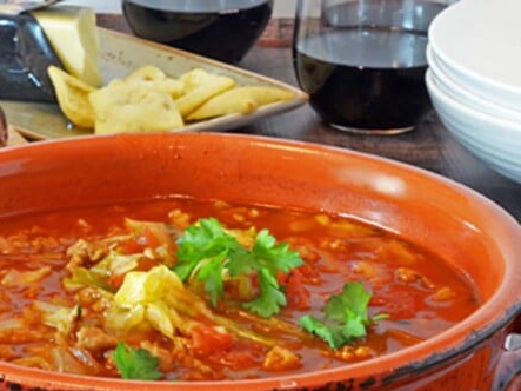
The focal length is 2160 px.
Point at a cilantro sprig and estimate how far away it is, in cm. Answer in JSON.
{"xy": [235, 262], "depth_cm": 85.8}
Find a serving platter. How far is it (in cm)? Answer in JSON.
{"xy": [126, 63], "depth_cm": 147.5}
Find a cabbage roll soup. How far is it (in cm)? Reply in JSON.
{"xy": [173, 292], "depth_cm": 84.5}
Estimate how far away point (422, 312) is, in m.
0.871
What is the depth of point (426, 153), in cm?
135.1
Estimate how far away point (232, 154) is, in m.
0.980
